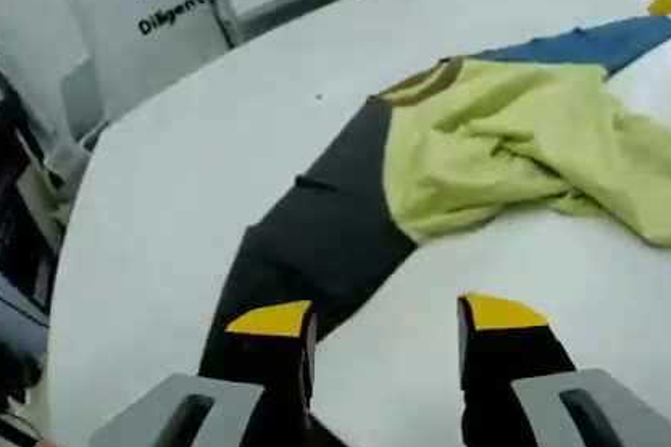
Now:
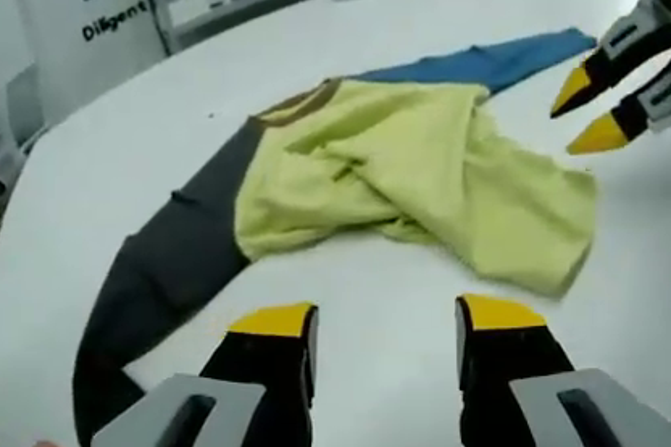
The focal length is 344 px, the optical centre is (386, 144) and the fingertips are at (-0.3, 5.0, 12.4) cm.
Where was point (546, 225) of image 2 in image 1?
out of view
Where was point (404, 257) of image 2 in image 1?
[577, 230]
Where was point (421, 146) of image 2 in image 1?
[569, 122]
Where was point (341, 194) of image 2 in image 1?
[505, 171]
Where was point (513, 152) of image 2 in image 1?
[657, 127]
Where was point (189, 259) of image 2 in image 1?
[337, 246]
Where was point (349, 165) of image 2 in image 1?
[501, 142]
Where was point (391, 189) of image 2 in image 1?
[562, 164]
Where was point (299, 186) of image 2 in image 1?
[461, 164]
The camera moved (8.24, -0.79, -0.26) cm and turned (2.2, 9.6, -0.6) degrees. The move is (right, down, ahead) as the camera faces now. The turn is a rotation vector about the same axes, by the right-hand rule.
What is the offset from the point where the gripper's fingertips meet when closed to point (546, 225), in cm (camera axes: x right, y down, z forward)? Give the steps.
Match in image 1: out of view, so can't triangulate
Depth ≈ 21.1 cm
Right of the camera ≈ 10.8 cm
Down from the camera ≈ 5.5 cm
From the fingertips = (right, down, depth) - fingertips = (10.8, 5.5, 21.1) - (-0.3, 5.0, 12.4) = (11.1, 0.5, 8.7) cm
Between the fingers? no
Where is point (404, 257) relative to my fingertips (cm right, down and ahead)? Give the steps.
Match in image 1: (577, 230)
Lens distortion: too large to triangulate
Depth ≈ 22.4 cm
Right of the camera ≈ 1.2 cm
Down from the camera ≈ 7.6 cm
From the fingertips = (right, down, depth) - fingertips = (1.2, 7.6, 22.4) - (-0.3, 5.0, 12.4) = (1.5, 2.6, 10.0) cm
Between the fingers? no
